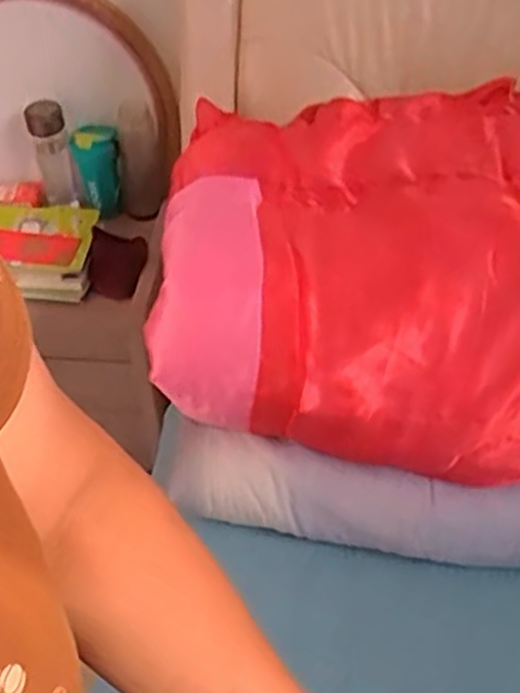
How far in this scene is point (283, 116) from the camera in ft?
4.257

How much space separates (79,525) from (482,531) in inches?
25.57

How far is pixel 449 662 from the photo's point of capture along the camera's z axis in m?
1.347

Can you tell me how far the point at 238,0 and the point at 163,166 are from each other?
338mm

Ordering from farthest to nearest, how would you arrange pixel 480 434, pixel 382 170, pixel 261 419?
1. pixel 382 170
2. pixel 261 419
3. pixel 480 434

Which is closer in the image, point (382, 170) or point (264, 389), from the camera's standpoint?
point (264, 389)

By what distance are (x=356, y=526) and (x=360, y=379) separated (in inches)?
7.37

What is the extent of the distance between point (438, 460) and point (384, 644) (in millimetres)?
676

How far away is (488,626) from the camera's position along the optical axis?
134.8 cm

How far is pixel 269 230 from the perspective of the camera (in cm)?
100.8

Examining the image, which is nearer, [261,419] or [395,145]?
[261,419]

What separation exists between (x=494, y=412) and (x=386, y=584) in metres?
0.632

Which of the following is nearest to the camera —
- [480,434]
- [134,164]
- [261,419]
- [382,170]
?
[480,434]

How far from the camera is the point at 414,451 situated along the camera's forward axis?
88.9 centimetres

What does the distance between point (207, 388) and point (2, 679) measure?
27.15 inches

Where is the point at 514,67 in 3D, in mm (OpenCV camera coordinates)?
(371, -388, 1288)

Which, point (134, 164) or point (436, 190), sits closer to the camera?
point (436, 190)

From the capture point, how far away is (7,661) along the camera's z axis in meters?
0.240

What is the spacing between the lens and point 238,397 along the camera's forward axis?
35.94 inches

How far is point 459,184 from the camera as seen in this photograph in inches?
40.64

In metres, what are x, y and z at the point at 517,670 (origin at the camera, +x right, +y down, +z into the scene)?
(0.469, 0.581, 1.312)

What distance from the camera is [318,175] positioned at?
1.090 meters

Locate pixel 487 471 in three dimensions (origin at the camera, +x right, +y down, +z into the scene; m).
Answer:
(0.257, 0.144, 0.874)
